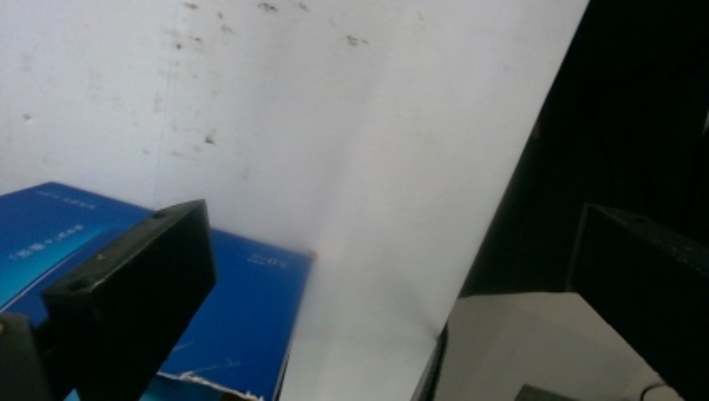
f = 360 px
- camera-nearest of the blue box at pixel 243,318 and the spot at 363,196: blue box at pixel 243,318
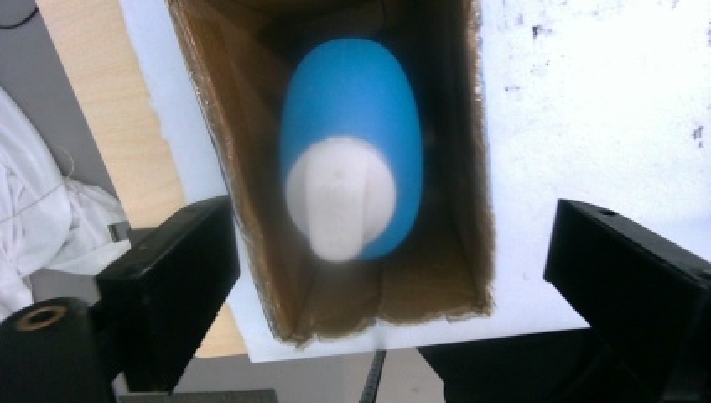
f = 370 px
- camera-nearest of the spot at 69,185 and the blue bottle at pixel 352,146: blue bottle at pixel 352,146
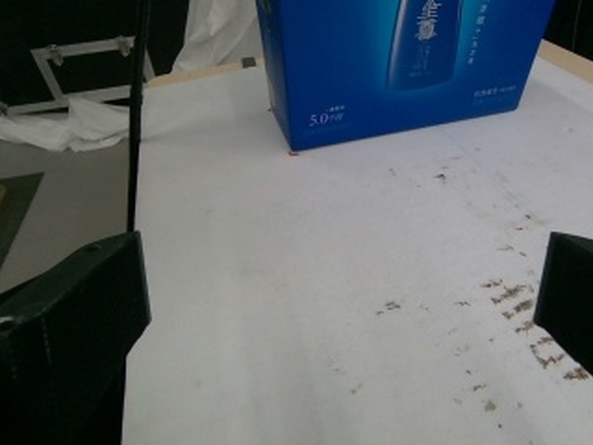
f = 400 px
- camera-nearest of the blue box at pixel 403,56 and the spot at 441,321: spot at 441,321
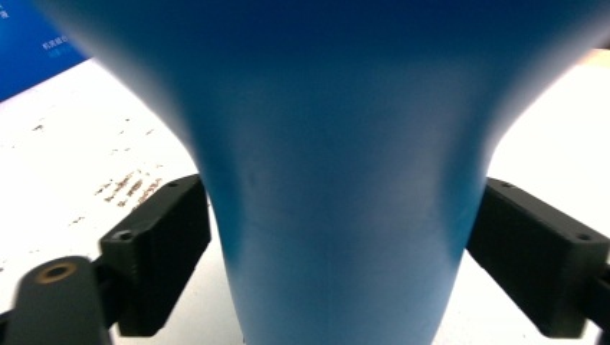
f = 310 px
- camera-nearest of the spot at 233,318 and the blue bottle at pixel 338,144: blue bottle at pixel 338,144
